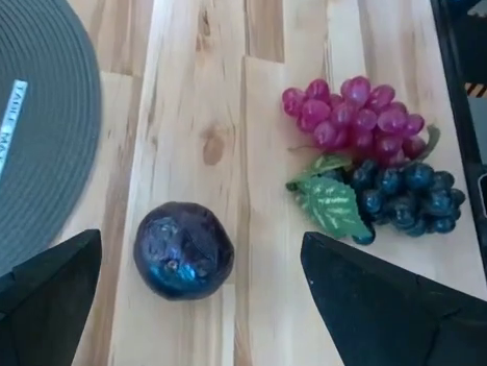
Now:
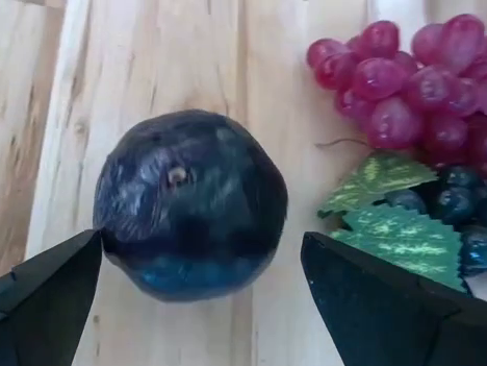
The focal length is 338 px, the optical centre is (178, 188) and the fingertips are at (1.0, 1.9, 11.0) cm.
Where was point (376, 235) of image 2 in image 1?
[315, 194]
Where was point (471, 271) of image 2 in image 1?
[369, 214]
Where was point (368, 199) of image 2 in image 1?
[310, 175]
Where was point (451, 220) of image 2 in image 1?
[358, 186]
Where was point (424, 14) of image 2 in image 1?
[363, 66]
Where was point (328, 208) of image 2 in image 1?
[291, 181]
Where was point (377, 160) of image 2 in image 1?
[324, 156]
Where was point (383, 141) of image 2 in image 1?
[322, 145]
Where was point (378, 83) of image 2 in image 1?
[314, 114]
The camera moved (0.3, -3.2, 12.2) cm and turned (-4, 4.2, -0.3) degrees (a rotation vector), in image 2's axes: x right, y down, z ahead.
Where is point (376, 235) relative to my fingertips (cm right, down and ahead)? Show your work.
Match in image 1: (315, 194)
Lens distortion: small
Without the rotation = (315, 194) rotated by (4, -4.2, 0.3) degrees = (287, 171)
Shift in x = 287 − 376 = -89 px
Pixels from centre = 287 − 178 = 109 px
Depth = (focal length × move right − pixels from centre × move ahead) / shift = (338 × 0.3 − 109 × 12.2) / (-89) = (101.4 − 1329.8) / (-89) = -1228.4 / (-89) = 13.8 cm
Right of the camera = (x − centre x) × depth / focal length = (376 − 178) × 13.8 / 338 = 8.1 cm
Down from the camera = (y − centre y) × depth / focal length = (235 − 188) × 13.8 / 338 = 1.9 cm
From the fingertips = (right, down, depth) − fingertips = (8.1, 1.9, 13.8) − (1.0, 1.9, 11.0) = (7.1, 0.0, 2.8) cm
If I closed now, would that point be between the fingertips? no
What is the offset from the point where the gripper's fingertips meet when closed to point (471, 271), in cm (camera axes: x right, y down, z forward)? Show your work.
Match in image 1: (369, 214)
Lens distortion: small
Without the rotation = (369, 214) rotated by (4, -4.2, 0.3) degrees = (337, 191)
Shift in x = 337 − 471 = -134 px
Pixels from centre = 337 − 178 = 159 px
Depth = (focal length × move right − pixels from centre × move ahead) / shift = (338 × 0.3 − 159 × 12.2) / (-134) = (101.4 − 1939.8) / (-134) = -1838.4 / (-134) = 13.7 cm
Right of the camera ≈ 12.1 cm
Down from the camera ≈ 3.4 cm
From the fingertips = (right, down, depth) − fingertips = (12.1, 3.4, 13.7) − (1.0, 1.9, 11.0) = (11.1, 1.5, 2.7) cm
If I closed now, would that point be between the fingertips? no
